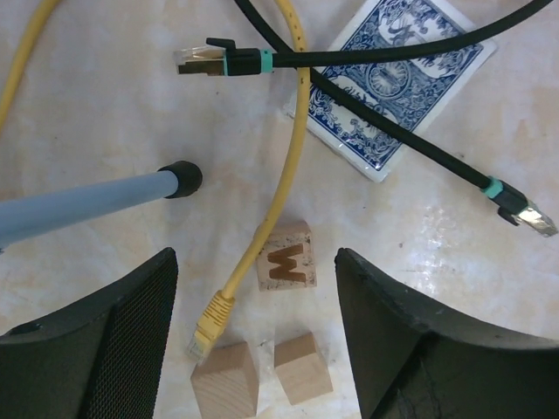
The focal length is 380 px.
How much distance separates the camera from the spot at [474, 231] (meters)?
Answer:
Approx. 0.221 meters
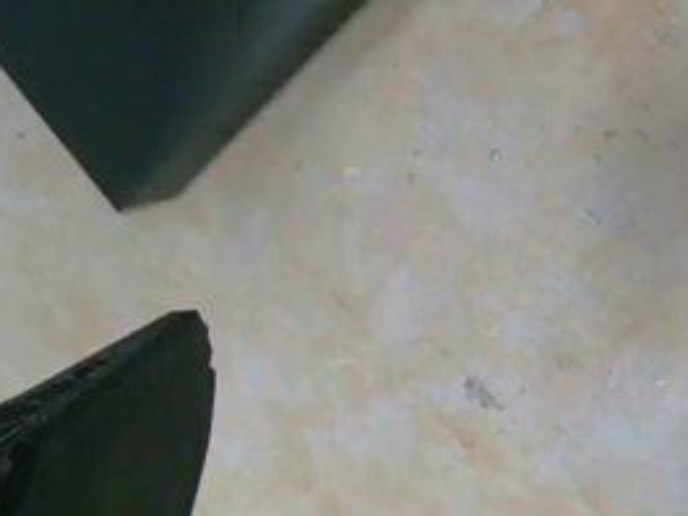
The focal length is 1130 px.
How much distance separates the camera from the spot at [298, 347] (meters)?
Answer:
Approx. 0.302 meters
